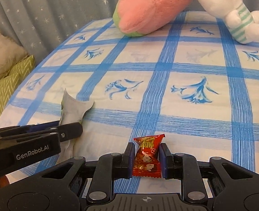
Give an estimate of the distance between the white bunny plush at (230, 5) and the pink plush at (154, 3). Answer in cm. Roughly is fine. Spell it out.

Fifteen centimetres.

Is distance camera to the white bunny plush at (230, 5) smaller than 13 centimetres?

No.

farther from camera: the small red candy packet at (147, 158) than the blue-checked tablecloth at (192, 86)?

No.

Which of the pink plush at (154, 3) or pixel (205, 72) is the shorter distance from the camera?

Pixel (205, 72).

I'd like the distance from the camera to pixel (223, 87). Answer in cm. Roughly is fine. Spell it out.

Twenty-one centimetres.

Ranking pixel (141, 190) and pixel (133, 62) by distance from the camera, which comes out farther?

Pixel (133, 62).

